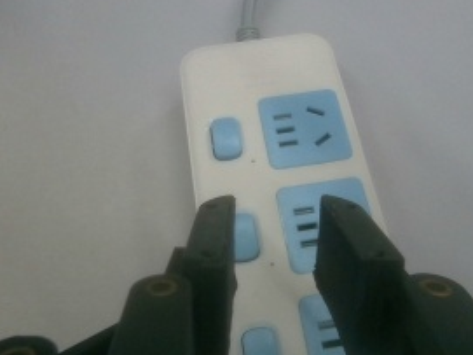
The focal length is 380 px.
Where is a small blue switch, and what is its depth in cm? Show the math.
Position in the image: (224, 126)
Edges: (211, 140), (239, 137)
Span in the image = √((239 − 211)² + (140 − 137)²) = 28 px
Physical span ≈ 1.1 cm
Depth = focal length × physical span / span in the image = 380 × 1.1 / 28 = 14.9 cm
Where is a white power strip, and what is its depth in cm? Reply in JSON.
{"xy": [273, 140], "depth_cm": 15.7}
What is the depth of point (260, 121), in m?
0.161
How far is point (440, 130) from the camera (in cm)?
19.3
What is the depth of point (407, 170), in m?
0.185
